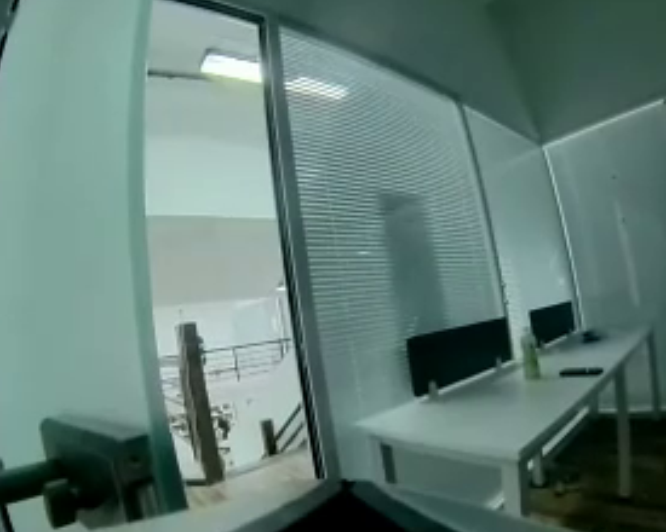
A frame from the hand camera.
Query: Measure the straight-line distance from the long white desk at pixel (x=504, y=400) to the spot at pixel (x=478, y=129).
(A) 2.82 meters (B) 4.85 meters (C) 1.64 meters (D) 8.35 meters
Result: (C)
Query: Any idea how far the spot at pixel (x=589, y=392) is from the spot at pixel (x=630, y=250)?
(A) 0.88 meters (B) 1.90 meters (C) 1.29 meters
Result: (B)
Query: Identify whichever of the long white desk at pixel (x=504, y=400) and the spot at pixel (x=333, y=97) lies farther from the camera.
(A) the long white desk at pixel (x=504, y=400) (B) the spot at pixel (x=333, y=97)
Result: (B)
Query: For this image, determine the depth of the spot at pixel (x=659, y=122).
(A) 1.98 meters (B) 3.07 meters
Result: (A)
